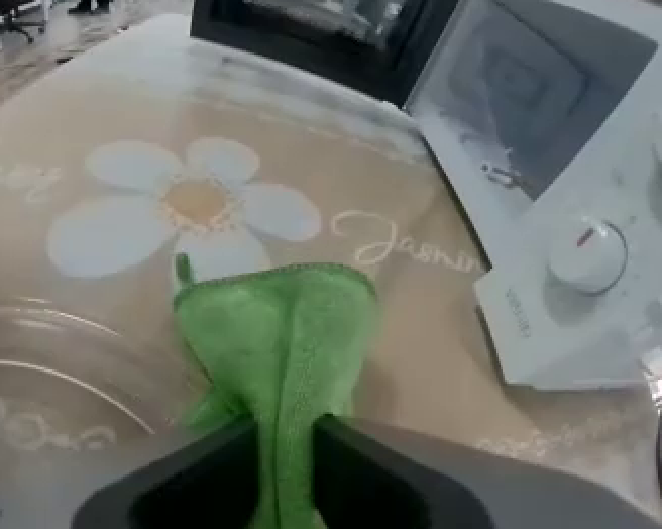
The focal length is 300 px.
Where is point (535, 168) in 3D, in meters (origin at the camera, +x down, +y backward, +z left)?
(-0.153, -0.447, -0.333)

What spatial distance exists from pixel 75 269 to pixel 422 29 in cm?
47.8

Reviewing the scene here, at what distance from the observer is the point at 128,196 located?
16.8 centimetres

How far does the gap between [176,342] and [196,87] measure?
0.979ft

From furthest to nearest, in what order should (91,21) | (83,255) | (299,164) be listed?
(91,21) → (299,164) → (83,255)

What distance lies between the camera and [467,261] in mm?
270

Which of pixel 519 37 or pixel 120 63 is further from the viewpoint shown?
pixel 519 37

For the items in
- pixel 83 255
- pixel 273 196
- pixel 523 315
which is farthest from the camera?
pixel 273 196

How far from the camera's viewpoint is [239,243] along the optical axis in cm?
18.1

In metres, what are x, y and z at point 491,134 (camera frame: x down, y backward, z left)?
(-0.206, -0.450, -0.259)

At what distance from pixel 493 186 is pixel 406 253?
152mm

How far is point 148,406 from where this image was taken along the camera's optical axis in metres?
0.106

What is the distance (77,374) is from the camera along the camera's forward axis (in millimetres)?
99

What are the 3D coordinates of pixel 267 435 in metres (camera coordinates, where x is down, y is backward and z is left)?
(0.059, -0.095, 0.021)

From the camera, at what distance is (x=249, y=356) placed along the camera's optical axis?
10.5 cm

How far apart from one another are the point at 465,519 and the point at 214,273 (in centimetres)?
15.2

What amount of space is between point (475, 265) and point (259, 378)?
0.234 meters

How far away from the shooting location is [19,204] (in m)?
0.130

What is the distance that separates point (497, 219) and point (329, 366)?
23.2 cm

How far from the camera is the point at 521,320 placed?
176mm

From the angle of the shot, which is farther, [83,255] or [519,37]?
[519,37]

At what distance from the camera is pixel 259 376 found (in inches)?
4.04

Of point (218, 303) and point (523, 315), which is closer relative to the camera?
point (218, 303)
